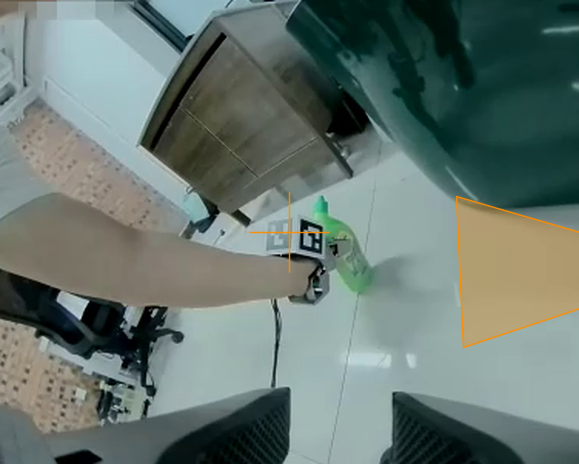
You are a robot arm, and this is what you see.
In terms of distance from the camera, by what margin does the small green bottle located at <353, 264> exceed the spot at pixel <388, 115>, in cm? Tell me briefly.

by 9.1 cm

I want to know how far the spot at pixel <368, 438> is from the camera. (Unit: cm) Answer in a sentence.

The spot at pixel <368, 438> sits about 30.0 cm away.

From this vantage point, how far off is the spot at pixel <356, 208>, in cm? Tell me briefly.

Looks like 77.1 cm.

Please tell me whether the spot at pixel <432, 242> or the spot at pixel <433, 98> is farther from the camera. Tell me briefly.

The spot at pixel <432, 242>, I'd say.

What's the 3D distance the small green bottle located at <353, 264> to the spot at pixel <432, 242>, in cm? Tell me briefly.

Around 19.7 cm, point to point.

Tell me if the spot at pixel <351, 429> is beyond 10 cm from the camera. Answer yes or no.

Yes.

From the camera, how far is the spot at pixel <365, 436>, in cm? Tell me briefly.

30.6 cm, roughly.

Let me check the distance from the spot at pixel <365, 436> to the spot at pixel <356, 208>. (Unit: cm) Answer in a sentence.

I get 65.7 cm.

